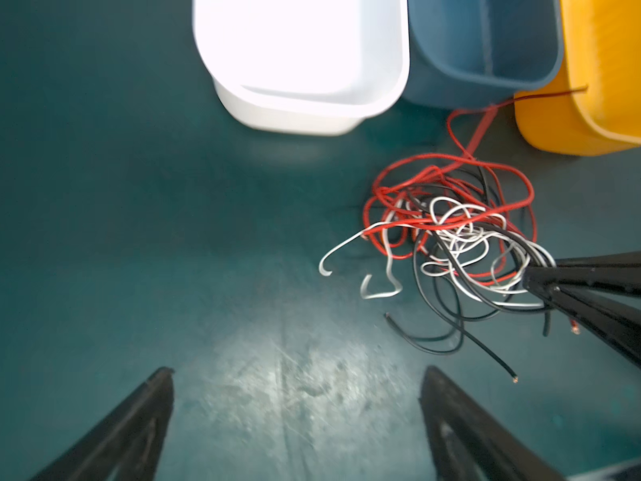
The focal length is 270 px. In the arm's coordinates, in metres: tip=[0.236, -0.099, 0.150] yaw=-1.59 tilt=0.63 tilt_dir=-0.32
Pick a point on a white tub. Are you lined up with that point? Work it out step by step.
White tub: at (306, 64)
Spot straight below the gripper: (257, 316)
Gap right in the picture ≈ 0.046 m
Gap up in the picture ≈ 0.225 m
Picture right, in the arm's axes = (cos(yaw), sin(yaw)) = (cos(-1.59), sin(-1.59)) = (-0.019, -1.000)
Picture up, in the arm's axes = (-sin(yaw), cos(yaw)) = (1.000, -0.019)
Move = gap right × picture right + gap up × picture up = 0.046 × (-0.019, -1.000) + 0.225 × (1.000, -0.019) = (0.224, -0.050) m
Goal = tip + move = (0.236, -0.099) + (0.224, -0.050) = (0.460, -0.149) m
Distance to move = √(0.224² + (-0.050)²) = 0.230 m
Lined up (within 0.02 m)? 0.230 ≥ 0.02, so no
